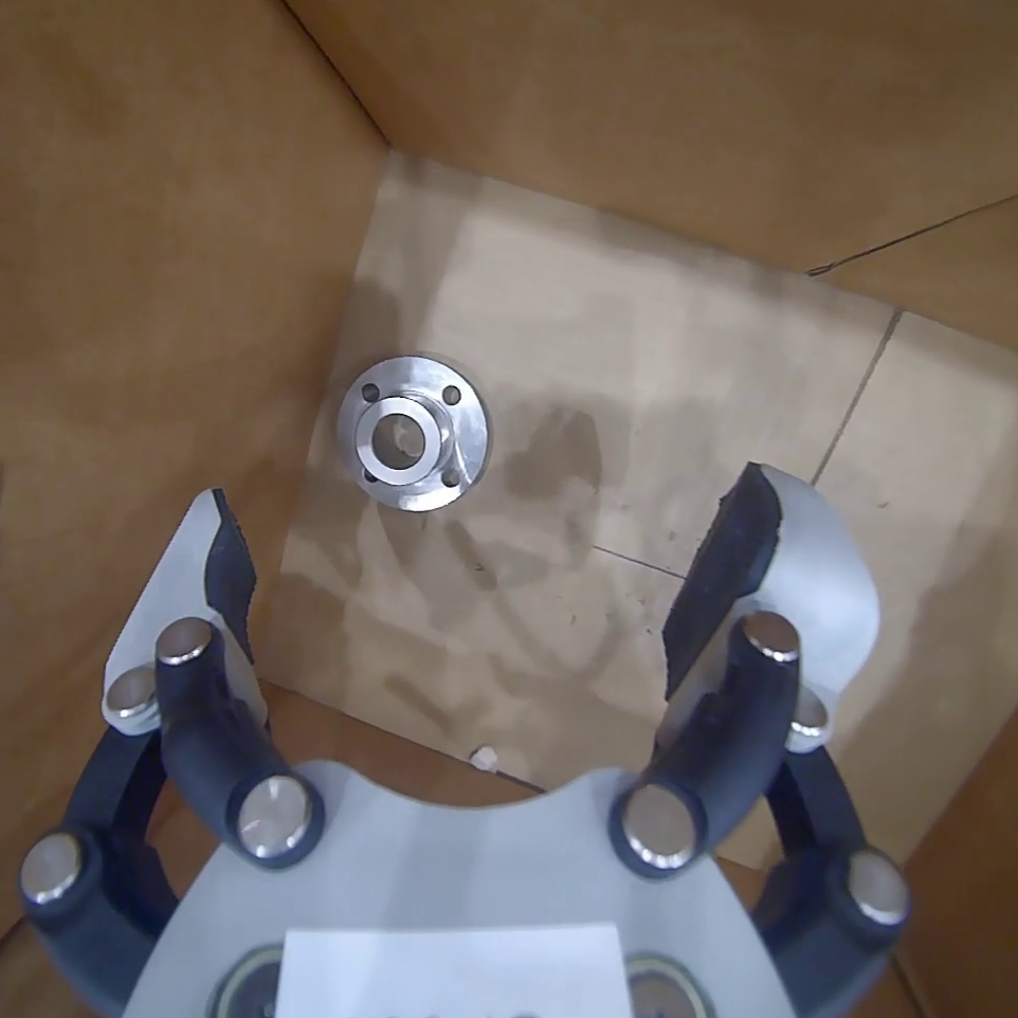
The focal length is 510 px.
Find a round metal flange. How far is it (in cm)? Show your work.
Pixel: (410, 420)
Endpoints: (413, 357), (413, 510)
Size in the image = 510 − 357 = 153 px
True size ≈ 5.7 cm
Distance from the camera = focal length × true size ÷ size in the image = 510 × 5.7 ÷ 153 = 19.0 cm
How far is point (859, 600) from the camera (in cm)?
8.2
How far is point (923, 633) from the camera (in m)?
0.17
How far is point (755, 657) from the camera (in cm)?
7.3
